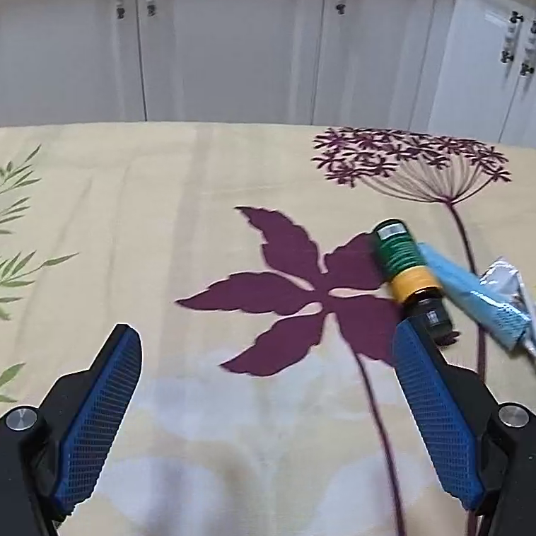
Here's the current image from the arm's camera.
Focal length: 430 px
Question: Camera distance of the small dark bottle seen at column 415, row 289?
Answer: 0.20 m.

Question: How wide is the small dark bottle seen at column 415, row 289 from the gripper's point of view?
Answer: 0.02 m.

